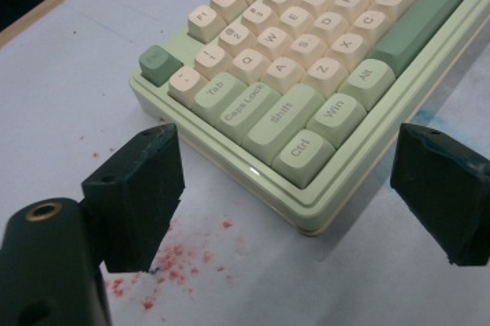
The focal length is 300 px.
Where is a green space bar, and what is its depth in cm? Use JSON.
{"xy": [404, 41], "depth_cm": 13.8}
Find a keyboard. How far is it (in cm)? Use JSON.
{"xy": [289, 80], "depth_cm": 14.4}
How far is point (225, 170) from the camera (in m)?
0.156
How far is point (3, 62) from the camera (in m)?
0.287
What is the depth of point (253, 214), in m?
0.145
